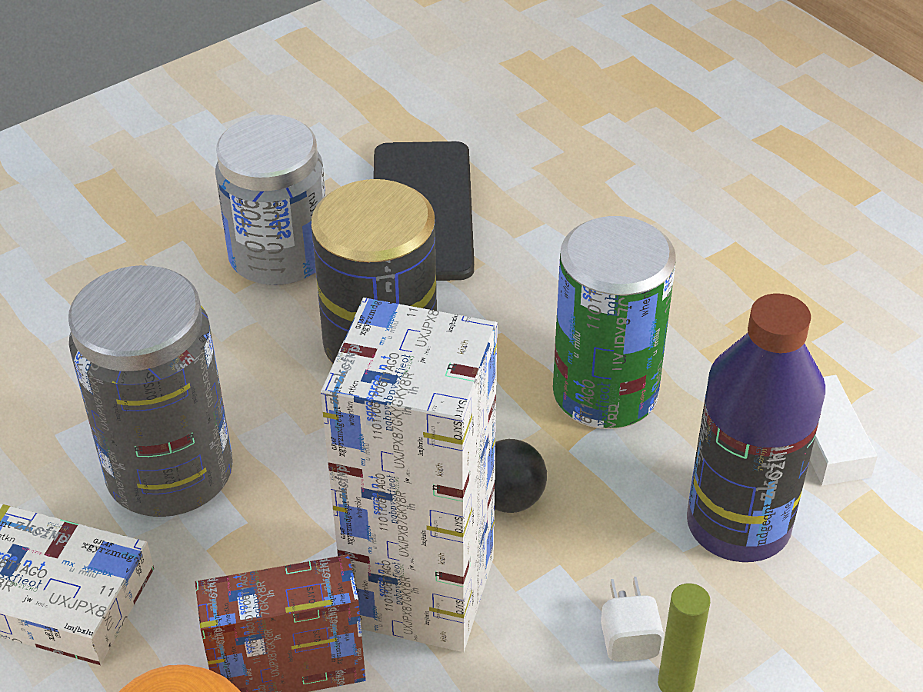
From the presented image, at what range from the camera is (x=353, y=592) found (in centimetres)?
76.7

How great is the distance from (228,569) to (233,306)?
0.21 meters

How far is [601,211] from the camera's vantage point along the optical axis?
108.5cm

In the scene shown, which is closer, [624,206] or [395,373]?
[395,373]

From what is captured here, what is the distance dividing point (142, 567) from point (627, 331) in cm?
30.3

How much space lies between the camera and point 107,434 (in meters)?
0.85

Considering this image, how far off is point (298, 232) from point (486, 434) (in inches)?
11.24

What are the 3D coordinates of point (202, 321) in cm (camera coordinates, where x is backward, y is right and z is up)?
(-83.7, -14.1, 1.4)

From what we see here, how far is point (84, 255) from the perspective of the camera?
1.05 m

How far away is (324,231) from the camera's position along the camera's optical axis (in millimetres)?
906

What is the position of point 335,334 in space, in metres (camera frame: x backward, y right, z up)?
(-0.950, -0.078, 0.007)

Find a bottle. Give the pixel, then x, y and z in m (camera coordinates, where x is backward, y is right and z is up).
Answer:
(757, 435), at (-0.795, 0.153, -0.046)

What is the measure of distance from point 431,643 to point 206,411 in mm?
179

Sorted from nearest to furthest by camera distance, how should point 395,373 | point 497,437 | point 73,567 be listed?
point 395,373
point 73,567
point 497,437

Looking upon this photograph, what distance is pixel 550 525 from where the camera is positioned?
89.0 centimetres

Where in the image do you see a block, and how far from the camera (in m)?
[841,440], 0.906 m

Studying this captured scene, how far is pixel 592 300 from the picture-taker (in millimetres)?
864

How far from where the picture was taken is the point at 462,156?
3.662 ft

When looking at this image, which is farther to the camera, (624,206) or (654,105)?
(654,105)
